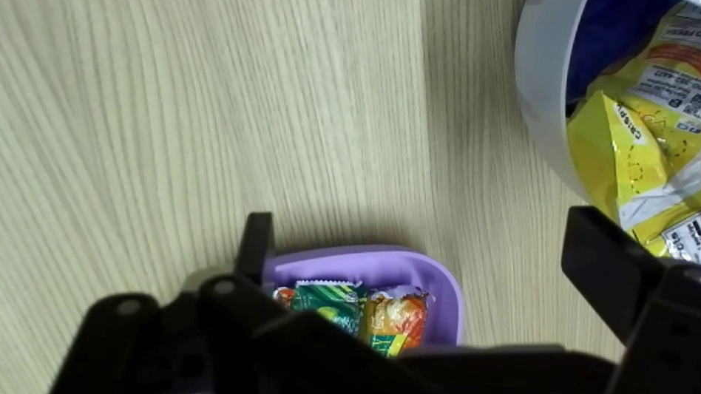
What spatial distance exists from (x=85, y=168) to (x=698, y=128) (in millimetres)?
297

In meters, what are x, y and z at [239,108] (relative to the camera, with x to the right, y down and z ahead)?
(-0.061, -0.048, 0.290)

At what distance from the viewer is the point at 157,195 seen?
296 millimetres

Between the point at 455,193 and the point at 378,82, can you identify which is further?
the point at 455,193

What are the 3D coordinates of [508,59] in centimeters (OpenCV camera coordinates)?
(9.6, -8.4, 33.5)

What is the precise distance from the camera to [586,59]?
0.313m

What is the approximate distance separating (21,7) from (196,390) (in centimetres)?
21.0

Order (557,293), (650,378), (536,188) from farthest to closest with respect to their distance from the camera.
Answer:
(557,293)
(536,188)
(650,378)

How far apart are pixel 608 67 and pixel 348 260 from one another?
0.187m

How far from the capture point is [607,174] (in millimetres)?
261

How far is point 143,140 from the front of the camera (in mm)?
280

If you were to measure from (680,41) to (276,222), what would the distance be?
0.233m

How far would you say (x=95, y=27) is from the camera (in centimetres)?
25.0

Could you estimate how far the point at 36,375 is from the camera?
0.317 m

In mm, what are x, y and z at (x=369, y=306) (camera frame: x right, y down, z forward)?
(12, 71, 355)

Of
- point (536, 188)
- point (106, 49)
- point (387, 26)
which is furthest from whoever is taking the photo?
point (536, 188)

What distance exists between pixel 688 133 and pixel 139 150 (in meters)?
0.267

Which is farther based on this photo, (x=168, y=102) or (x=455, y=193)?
(x=455, y=193)

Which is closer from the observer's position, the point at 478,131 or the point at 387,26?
the point at 387,26

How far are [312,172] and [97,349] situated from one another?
0.233 metres

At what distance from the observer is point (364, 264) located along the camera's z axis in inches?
14.12

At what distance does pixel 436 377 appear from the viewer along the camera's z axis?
0.305 feet

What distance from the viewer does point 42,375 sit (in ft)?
1.044
